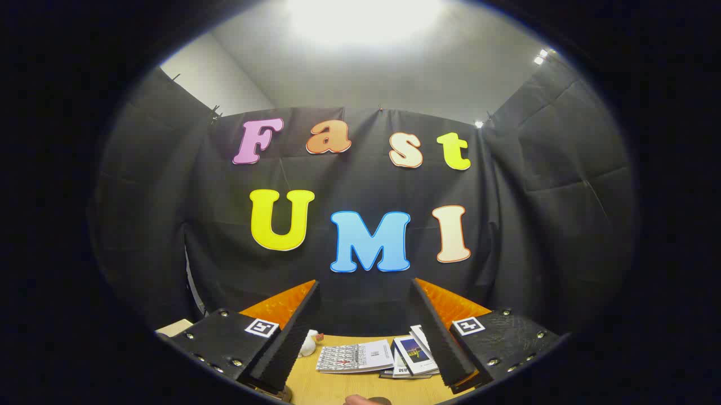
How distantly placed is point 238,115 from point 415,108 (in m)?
2.381

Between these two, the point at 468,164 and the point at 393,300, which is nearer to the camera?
the point at 393,300

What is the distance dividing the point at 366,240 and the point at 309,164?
506mm

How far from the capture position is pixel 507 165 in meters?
0.734

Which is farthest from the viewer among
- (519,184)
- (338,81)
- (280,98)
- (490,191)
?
(280,98)

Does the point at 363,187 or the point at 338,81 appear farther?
the point at 338,81

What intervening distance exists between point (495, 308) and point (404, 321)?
1.432ft

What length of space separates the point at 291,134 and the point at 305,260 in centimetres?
77.5

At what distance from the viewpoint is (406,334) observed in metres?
0.647

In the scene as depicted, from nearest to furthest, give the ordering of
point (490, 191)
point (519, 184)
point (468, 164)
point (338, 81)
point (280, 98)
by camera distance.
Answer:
point (519, 184) → point (490, 191) → point (468, 164) → point (338, 81) → point (280, 98)

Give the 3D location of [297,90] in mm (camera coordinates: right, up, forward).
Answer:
(-1049, 2110, 2122)

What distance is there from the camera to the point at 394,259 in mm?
765

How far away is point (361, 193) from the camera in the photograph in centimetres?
84.2

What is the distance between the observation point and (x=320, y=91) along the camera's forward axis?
2166mm

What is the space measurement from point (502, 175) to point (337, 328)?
119.5cm

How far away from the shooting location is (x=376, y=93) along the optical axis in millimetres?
2158

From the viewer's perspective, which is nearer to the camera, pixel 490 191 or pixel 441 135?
pixel 490 191

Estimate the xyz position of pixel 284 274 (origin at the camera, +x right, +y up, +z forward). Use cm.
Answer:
(-36.3, -33.3, 72.4)

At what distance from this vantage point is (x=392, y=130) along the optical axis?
0.964 m

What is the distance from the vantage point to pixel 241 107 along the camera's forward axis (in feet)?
5.276

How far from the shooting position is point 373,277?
74.1 centimetres

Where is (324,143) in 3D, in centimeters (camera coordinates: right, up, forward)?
(-21.7, 40.0, 90.1)

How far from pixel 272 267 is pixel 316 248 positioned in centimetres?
23.6
